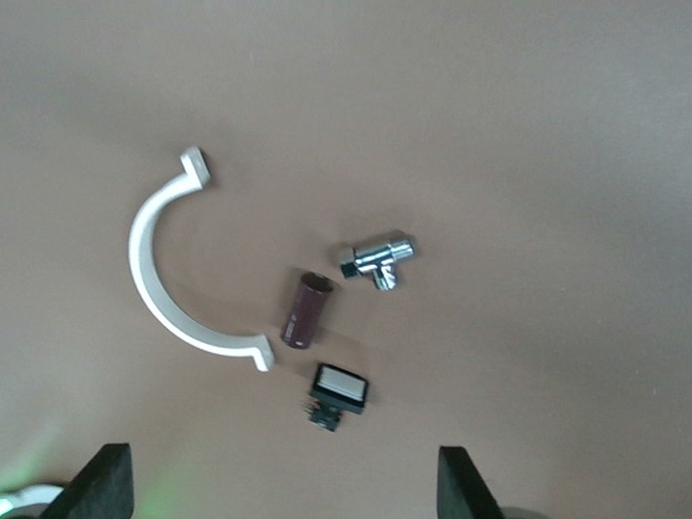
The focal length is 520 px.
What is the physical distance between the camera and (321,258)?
1.433ft

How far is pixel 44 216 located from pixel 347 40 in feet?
1.00

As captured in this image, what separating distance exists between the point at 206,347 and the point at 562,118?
340mm

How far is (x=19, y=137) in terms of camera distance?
42.4 centimetres

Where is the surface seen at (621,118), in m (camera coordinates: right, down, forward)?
(0.191, -0.098, 0.372)

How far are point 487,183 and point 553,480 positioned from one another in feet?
0.99

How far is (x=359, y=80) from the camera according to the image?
1.246 feet

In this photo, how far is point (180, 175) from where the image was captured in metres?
0.42

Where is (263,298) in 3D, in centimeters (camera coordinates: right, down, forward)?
(-7.4, 3.5, 45.8)

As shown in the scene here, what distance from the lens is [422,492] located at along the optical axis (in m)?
0.52

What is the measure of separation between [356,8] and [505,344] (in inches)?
11.43

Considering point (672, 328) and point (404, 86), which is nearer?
point (404, 86)

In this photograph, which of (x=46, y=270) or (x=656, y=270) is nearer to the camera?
(x=656, y=270)

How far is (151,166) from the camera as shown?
1.382ft

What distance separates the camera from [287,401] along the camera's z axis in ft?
1.64

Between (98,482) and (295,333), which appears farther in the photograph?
(295,333)

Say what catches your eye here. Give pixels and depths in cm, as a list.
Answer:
- brown cylinder [309,310]: 42.7 cm
- silver fitting [379,260]: 41.2 cm

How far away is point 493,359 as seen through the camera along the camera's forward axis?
0.46 meters
